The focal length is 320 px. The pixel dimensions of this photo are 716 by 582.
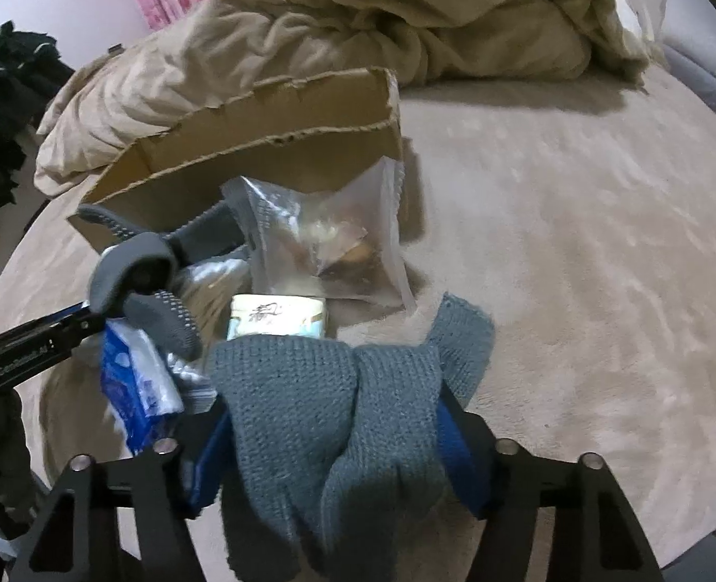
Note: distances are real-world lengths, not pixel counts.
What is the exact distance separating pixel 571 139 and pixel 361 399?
0.285m

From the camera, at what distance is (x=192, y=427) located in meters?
0.077

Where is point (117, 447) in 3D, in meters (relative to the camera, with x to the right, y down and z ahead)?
(-0.146, 0.096, 0.137)

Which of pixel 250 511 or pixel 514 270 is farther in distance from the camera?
pixel 514 270

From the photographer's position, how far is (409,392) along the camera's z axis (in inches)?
3.96

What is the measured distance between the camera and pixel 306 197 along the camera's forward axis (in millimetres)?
137

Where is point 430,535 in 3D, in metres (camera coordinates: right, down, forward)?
(0.030, 0.094, 0.095)

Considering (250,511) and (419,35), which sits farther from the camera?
(419,35)

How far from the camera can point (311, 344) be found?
107 millimetres

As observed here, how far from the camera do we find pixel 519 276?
0.150 meters

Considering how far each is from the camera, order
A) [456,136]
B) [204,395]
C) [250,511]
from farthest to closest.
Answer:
1. [456,136]
2. [204,395]
3. [250,511]

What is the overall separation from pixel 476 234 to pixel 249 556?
0.185 m

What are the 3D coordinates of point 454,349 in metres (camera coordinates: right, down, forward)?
(0.039, 0.023, 0.122)

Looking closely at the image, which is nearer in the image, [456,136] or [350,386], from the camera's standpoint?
[350,386]

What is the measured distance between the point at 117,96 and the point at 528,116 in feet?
1.864

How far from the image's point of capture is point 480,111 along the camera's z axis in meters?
0.259

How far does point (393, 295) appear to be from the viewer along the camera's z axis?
0.150 m

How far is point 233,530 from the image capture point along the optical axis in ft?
0.250

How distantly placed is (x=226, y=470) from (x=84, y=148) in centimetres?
64.5

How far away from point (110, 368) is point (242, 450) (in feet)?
0.312

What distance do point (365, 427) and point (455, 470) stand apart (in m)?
0.032

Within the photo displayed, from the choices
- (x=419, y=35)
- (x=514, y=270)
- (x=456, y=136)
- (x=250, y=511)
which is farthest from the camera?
(x=419, y=35)

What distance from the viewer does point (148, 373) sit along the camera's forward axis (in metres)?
0.107
